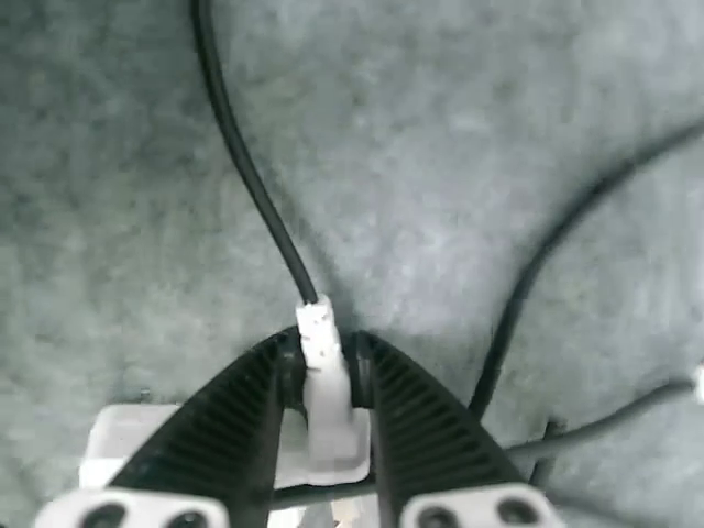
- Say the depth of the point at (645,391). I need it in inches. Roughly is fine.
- 6 inches
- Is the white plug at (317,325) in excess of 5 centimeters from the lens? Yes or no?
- yes
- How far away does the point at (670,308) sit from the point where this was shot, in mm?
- 132 millimeters
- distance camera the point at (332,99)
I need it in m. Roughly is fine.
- 0.10 meters
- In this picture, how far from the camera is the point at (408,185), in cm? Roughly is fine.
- 11 centimeters
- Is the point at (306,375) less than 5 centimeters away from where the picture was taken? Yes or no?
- no
